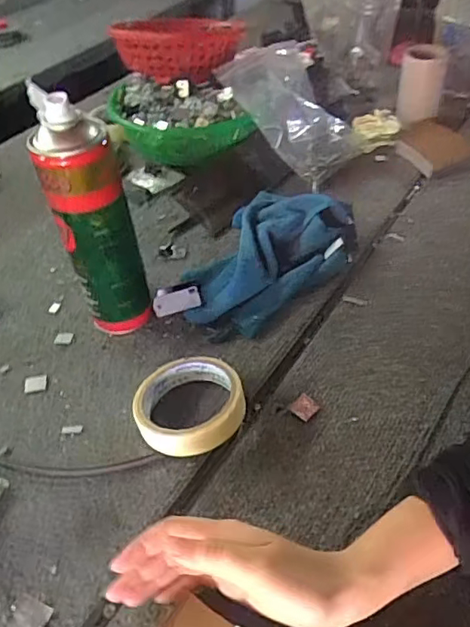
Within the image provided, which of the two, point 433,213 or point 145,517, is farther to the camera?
point 433,213

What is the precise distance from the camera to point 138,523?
1.349 feet

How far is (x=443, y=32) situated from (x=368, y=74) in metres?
0.150

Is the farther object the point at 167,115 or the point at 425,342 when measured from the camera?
the point at 167,115

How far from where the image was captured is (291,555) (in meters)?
0.315

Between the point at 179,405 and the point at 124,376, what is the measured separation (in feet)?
0.208

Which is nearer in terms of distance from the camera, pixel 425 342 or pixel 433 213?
pixel 425 342

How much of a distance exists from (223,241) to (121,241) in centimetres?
18.9

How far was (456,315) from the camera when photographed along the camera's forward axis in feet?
1.805

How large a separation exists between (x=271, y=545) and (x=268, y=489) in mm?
110

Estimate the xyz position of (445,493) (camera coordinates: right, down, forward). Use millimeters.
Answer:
(139, 119, 350)

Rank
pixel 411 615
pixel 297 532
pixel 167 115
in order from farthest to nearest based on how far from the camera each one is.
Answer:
1. pixel 167 115
2. pixel 297 532
3. pixel 411 615

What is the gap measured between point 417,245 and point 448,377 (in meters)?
0.194

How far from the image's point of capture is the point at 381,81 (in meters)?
0.904

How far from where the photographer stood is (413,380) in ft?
1.625

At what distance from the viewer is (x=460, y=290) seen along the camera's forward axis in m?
0.574

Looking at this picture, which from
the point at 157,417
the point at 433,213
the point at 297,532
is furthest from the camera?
the point at 433,213

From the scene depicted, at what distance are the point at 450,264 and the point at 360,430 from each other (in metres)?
0.246

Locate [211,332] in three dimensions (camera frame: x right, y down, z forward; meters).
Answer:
(-0.023, 0.019, 0.544)

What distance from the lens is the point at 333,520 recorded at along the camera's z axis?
0.407m

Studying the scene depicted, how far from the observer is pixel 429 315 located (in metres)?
0.552

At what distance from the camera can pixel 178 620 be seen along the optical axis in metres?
0.346

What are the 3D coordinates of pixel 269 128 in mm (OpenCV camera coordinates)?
(46, -240, 716)
